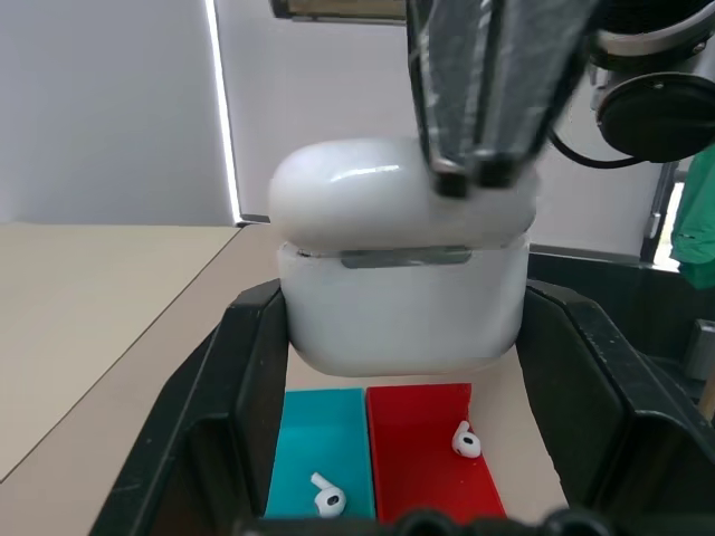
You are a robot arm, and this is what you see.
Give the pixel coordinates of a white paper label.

No white paper label in view, so I can't say.

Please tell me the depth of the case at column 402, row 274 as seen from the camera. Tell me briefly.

The case at column 402, row 274 sits about 8.2 centimetres away.

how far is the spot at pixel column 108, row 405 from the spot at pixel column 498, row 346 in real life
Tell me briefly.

Somewhere around 36.2 centimetres.

